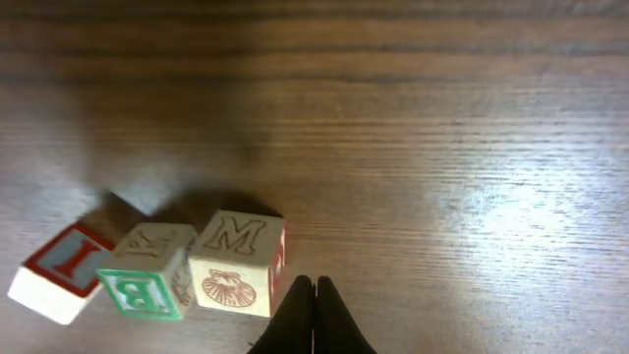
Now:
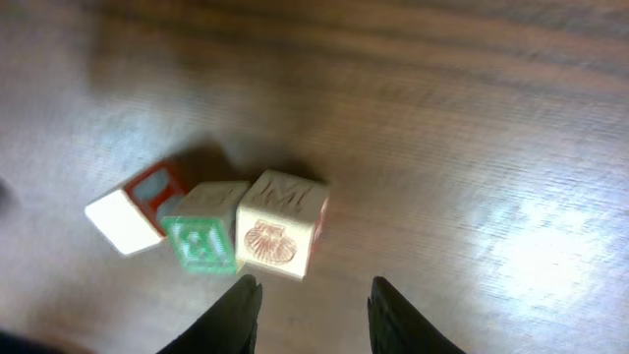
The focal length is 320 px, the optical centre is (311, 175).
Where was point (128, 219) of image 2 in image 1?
[40, 291]
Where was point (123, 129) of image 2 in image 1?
[28, 197]
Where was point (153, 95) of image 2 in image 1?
[45, 160]
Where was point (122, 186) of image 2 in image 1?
[24, 262]
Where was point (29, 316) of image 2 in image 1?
out of view
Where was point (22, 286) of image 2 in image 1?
out of view
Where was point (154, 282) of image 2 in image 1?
[111, 338]
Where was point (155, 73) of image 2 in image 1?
[39, 138]
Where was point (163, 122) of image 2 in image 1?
[64, 183]
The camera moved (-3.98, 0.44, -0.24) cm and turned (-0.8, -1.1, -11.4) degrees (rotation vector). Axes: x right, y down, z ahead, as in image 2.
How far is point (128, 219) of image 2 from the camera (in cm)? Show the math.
In image 1: (40, 291)
Lens distortion: small
With the camera's turn undone = (40, 291) rotated by (0.8, 1.1, 11.4) degrees = (35, 230)
Shift in x = 35 − 128 = -93 px
Pixels from centre = 35 − 311 = -276 px
Depth = (focal length × move right − pixels from centre × move ahead) / shift = (320 × (-3.98) − (-276) × (-0.24)) / (-93) = (-1273.6 − 66.24) / (-93) = -1339.84 / (-93) = 14.4 cm
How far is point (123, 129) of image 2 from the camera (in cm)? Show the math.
In image 1: (28, 197)
Lens distortion: small
With the camera's turn undone = (28, 197) rotated by (0.8, 1.1, 11.4) degrees = (40, 137)
Shift in x = 40 − 123 = -83 px
Pixels from centre = 40 − 311 = -271 px
Depth = (focal length × move right − pixels from centre × move ahead) / shift = (320 × (-3.98) − (-271) × (-0.24)) / (-83) = (-1273.6 − 65.04) / (-83) = -1338.64 / (-83) = 16.1 cm
